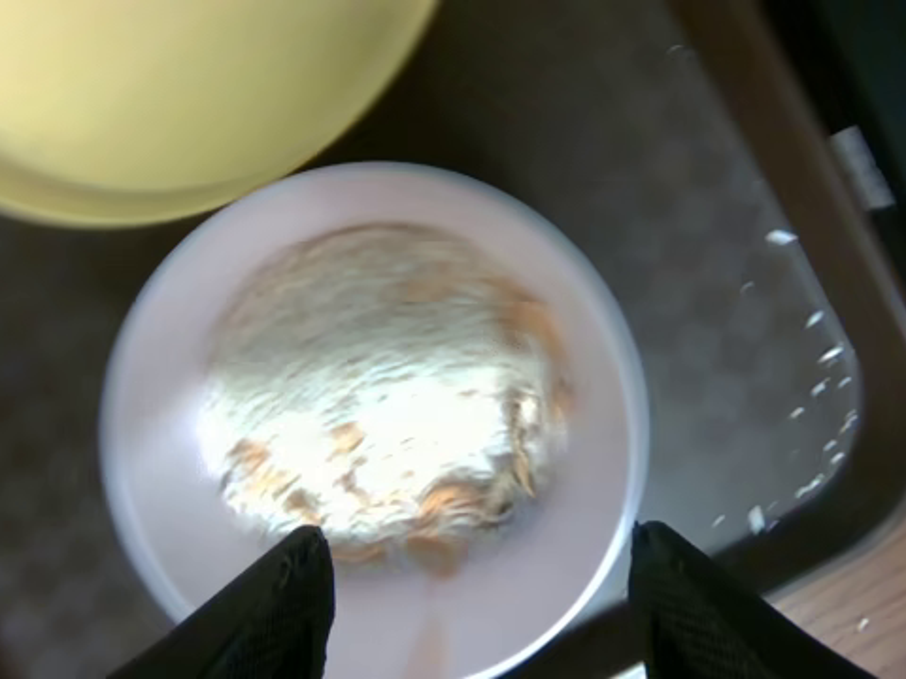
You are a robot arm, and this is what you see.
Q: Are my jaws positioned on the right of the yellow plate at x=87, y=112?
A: Yes.
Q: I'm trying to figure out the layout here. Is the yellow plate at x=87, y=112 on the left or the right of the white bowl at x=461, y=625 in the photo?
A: Left.
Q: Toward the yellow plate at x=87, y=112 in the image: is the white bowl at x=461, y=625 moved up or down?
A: Up.
